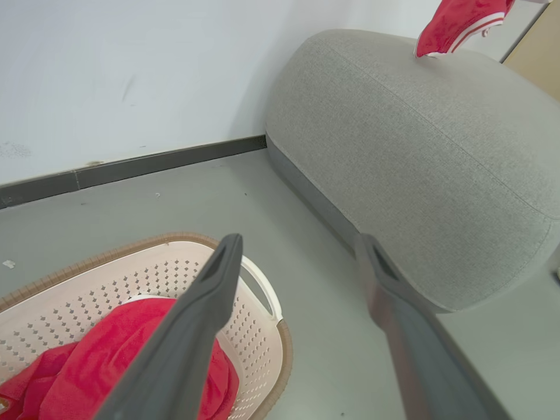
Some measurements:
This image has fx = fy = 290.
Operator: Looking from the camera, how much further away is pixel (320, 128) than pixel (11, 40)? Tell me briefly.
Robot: Pixel (320, 128) is more remote from the camera than pixel (11, 40) by 17.8 cm.
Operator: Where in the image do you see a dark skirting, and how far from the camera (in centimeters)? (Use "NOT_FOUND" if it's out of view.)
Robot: (106, 171), 55.6 cm
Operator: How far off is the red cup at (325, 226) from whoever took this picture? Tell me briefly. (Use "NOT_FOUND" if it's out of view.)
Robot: NOT_FOUND
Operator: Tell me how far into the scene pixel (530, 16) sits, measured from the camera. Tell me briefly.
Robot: Pixel (530, 16) lies at roughly 115.5 cm from the camera.
